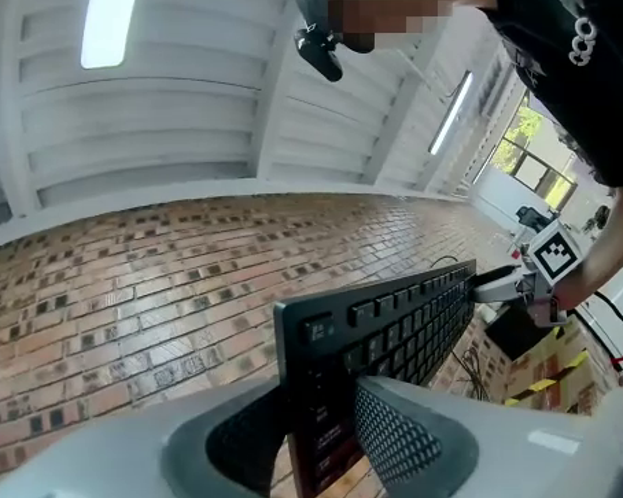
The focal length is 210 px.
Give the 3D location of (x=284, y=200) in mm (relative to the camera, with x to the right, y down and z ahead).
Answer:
(-173, -312, 1338)

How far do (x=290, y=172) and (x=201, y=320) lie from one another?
169.4 centimetres

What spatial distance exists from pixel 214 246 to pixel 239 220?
0.801 feet

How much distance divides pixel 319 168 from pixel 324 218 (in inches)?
42.35

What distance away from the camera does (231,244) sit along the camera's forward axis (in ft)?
2.782

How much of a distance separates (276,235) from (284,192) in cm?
56.5

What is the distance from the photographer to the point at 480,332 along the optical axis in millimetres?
821

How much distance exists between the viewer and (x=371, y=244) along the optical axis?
1.192 m

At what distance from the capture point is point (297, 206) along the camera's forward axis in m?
1.323

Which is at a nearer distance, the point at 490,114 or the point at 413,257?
the point at 413,257

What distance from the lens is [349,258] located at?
1.007m

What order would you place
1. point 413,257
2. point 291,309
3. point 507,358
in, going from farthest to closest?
1. point 413,257
2. point 507,358
3. point 291,309

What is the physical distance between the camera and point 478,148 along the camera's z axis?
3.986m

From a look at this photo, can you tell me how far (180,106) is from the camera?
108.3cm

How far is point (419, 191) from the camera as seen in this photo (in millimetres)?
3599

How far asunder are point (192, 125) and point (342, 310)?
63.88 inches

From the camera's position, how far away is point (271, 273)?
776mm

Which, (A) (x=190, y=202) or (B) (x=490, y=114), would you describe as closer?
(A) (x=190, y=202)

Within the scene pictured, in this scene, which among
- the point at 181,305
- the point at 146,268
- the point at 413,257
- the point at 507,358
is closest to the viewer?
the point at 181,305

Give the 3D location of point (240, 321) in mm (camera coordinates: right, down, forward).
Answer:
(-213, 212, 576)

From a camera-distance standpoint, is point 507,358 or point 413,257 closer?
point 507,358

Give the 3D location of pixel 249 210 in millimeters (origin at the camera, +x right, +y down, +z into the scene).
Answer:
(-338, -212, 1115)

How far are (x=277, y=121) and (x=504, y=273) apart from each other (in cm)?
155.0
